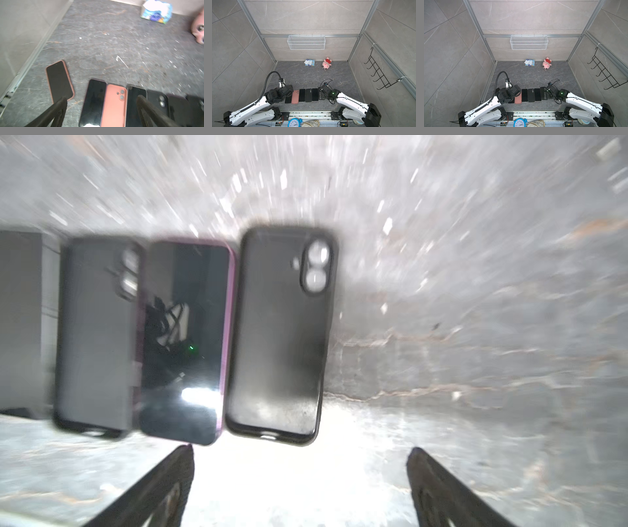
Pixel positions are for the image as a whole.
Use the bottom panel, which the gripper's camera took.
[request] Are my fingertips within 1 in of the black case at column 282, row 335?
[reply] nope
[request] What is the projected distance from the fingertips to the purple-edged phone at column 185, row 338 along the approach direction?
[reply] Looks like 90 mm.
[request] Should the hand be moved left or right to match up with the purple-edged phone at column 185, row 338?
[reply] left
